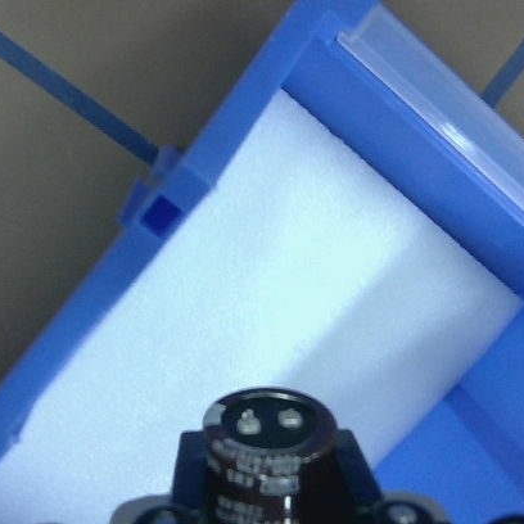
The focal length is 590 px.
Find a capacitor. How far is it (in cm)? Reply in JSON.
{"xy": [271, 436], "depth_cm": 13.2}
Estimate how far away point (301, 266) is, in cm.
30.9
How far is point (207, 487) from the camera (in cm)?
12.9
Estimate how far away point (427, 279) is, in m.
0.316
